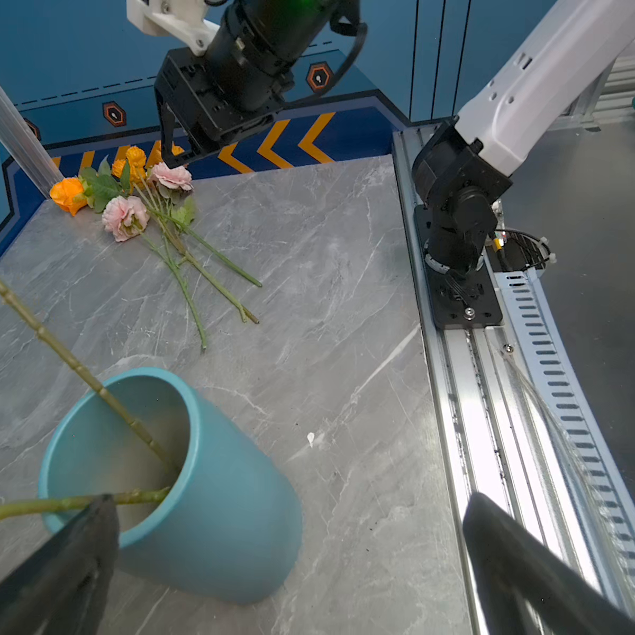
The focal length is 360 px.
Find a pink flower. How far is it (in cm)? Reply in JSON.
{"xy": [126, 217], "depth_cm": 58.5}
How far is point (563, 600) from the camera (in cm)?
6.3
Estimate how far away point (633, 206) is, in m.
0.452
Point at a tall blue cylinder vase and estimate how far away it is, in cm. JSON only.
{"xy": [218, 541], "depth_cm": 17.1}
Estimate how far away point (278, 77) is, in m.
0.280
